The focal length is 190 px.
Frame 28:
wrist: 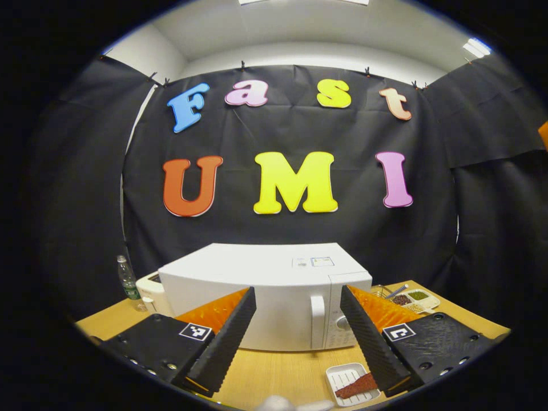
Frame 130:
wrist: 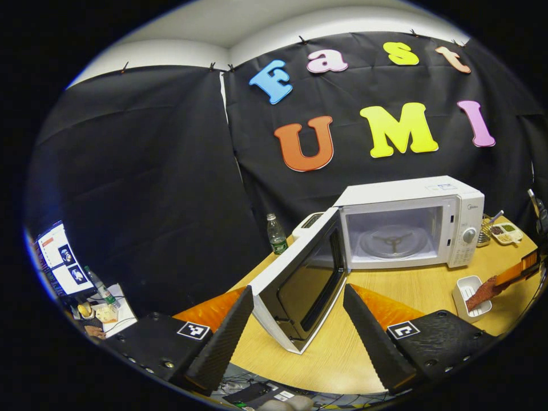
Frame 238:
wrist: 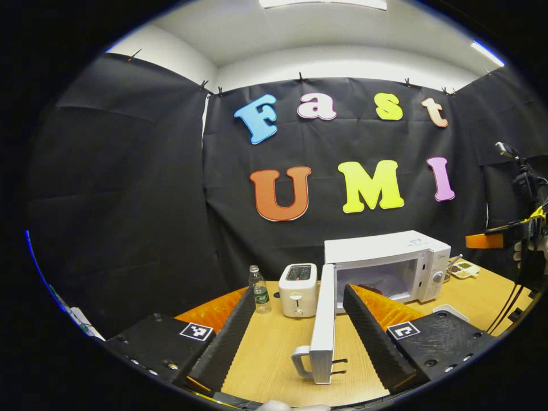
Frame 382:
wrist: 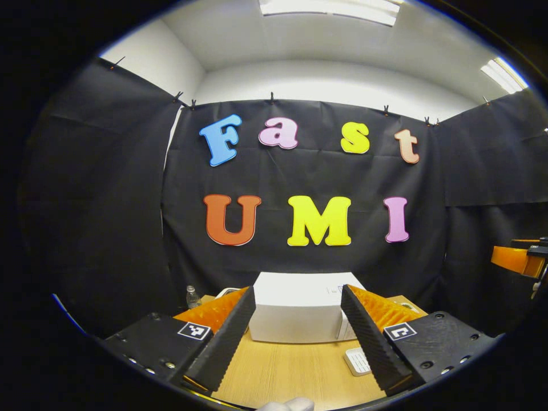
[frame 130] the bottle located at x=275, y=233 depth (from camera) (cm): 59.0
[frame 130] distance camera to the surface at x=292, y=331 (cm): 22.3
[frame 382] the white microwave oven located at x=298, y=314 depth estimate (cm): 43.1
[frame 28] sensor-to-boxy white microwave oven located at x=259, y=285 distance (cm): 25.4
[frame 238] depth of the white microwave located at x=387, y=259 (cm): 38.9
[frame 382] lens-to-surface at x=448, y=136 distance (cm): 69.5
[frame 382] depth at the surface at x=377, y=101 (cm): 94.9
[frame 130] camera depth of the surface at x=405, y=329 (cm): 5.2
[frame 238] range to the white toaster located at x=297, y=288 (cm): 46.1
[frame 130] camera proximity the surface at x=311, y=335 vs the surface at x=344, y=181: surface at x=311, y=335
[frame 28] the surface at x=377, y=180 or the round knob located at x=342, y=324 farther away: surface at x=377, y=180
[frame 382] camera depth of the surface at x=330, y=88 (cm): 99.3
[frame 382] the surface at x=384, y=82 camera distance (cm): 94.8
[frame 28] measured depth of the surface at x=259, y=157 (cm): 73.2
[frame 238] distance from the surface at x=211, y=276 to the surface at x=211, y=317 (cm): 83.1
